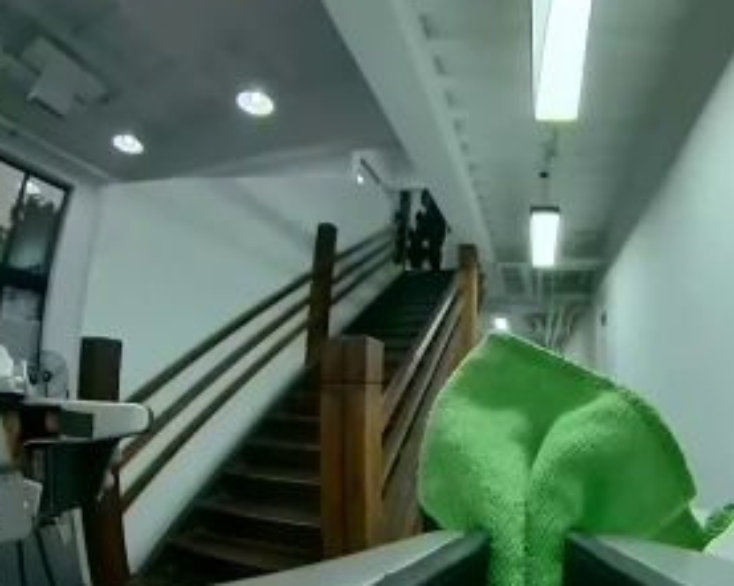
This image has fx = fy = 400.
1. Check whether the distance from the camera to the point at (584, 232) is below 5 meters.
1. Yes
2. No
1. Yes
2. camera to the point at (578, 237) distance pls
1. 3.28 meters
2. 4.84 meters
1. 3.28 meters
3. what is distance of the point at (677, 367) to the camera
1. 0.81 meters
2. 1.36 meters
2. 1.36 meters
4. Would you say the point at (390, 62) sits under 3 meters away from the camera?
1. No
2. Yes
2. Yes
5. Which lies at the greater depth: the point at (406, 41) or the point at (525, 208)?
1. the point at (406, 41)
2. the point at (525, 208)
2. the point at (525, 208)
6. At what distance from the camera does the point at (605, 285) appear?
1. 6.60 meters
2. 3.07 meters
2. 3.07 meters
